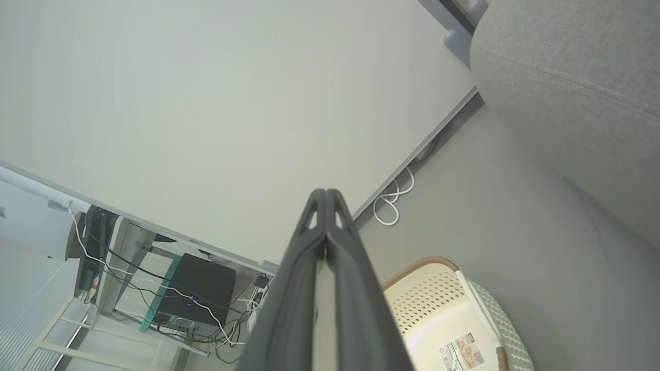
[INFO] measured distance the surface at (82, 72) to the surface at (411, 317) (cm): 94.3
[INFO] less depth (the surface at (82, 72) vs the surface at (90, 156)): surface at (82, 72)
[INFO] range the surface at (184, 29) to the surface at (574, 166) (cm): 71.5
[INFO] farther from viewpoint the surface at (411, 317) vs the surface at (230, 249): surface at (230, 249)
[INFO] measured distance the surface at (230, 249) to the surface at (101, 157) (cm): 48.6
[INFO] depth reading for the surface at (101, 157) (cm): 68.7
